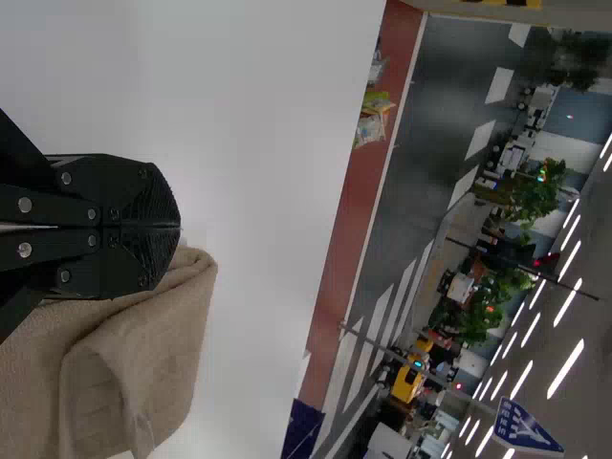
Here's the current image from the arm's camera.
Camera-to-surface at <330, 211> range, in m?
about 0.59 meters
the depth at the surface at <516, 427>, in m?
about 2.94 meters
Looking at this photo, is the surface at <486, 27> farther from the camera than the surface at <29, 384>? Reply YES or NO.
YES
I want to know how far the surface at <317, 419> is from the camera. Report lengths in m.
about 2.31 meters
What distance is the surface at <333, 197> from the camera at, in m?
about 0.58 meters
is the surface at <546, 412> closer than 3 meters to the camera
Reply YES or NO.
NO
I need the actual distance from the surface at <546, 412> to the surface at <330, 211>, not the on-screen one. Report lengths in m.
about 7.30 meters
